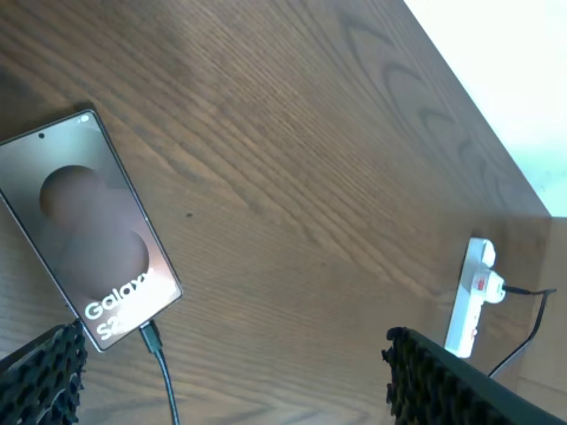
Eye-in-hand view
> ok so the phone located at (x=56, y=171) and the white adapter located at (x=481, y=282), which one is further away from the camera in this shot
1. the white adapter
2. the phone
1
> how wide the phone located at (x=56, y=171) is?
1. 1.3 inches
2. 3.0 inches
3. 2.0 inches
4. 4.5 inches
2
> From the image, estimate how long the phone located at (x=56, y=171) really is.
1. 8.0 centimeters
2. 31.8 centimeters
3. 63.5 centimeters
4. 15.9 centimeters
4
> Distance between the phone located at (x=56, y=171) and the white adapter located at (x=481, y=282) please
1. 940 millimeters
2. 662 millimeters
2
